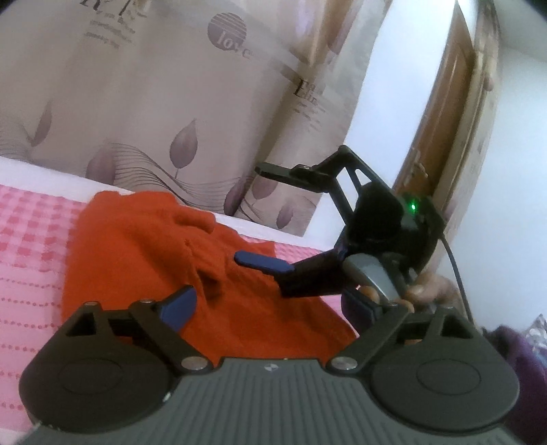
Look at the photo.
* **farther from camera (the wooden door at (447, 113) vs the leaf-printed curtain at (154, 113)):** the wooden door
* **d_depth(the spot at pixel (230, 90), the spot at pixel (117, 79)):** 5 in
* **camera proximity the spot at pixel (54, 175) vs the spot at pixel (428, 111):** the spot at pixel (54, 175)
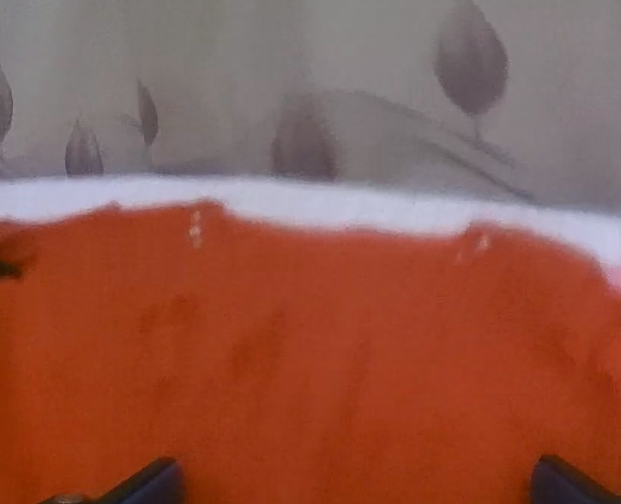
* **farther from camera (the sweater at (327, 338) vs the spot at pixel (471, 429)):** the sweater at (327, 338)
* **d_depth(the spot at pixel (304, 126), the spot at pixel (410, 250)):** 5 in
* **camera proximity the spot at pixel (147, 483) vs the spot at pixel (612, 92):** the spot at pixel (147, 483)
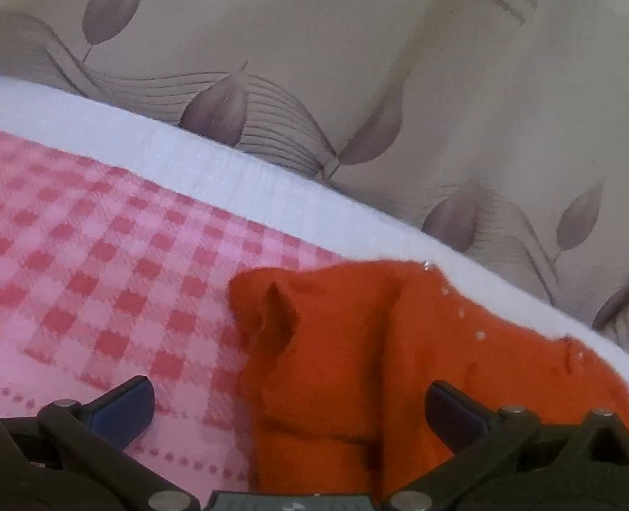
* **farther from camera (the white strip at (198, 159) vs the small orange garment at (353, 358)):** the white strip
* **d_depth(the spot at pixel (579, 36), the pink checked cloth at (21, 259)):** 5 in
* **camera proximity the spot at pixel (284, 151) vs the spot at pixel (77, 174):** the spot at pixel (77, 174)
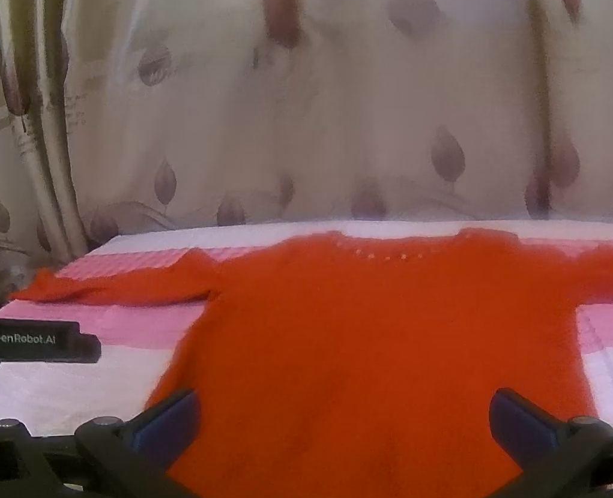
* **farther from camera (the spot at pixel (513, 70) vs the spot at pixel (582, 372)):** the spot at pixel (513, 70)
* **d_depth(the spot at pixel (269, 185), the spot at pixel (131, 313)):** 10 in
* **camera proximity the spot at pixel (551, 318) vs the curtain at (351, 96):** the spot at pixel (551, 318)
